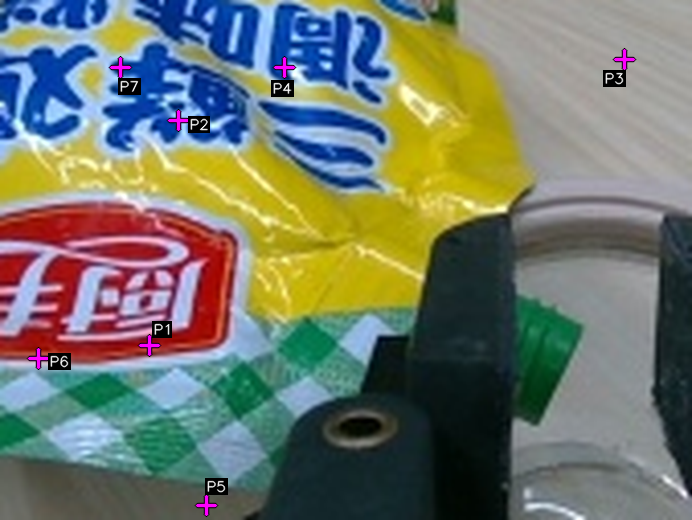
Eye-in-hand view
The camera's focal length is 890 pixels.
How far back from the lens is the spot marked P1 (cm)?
12.7 cm.
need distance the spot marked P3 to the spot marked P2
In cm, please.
22.4 cm.
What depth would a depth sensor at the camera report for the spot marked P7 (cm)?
14.8 cm.
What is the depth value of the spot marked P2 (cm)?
14.1 cm.
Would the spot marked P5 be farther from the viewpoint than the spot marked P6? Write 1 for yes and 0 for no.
1
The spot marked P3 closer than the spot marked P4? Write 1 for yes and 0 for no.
0
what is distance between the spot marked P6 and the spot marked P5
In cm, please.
10.9 cm.
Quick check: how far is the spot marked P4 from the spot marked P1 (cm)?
5.7 cm.
